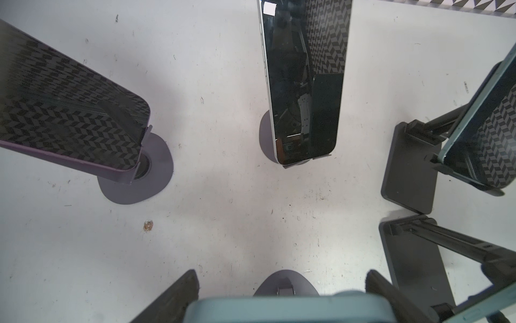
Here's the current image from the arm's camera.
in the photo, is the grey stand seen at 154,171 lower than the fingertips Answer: No.
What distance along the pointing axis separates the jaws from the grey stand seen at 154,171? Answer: 0.140 meters.
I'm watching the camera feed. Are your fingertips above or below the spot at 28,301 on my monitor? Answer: Above.
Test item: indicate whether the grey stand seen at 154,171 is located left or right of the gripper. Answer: Left.
